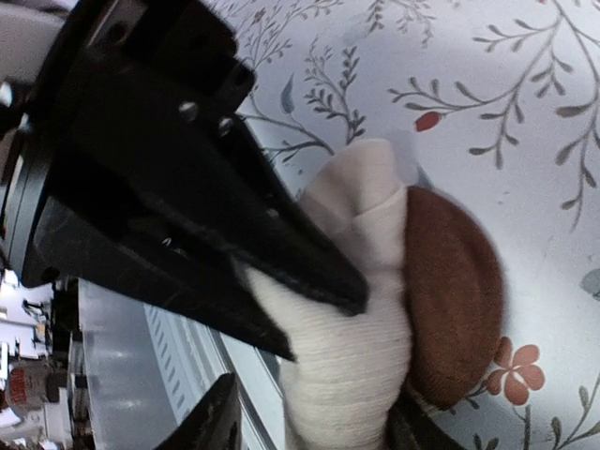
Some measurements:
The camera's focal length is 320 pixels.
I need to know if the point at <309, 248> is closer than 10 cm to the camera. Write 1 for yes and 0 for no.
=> 1
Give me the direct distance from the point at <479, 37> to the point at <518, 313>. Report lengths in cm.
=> roughly 9.2 cm
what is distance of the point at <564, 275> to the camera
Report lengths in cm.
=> Maybe 6.2 cm.
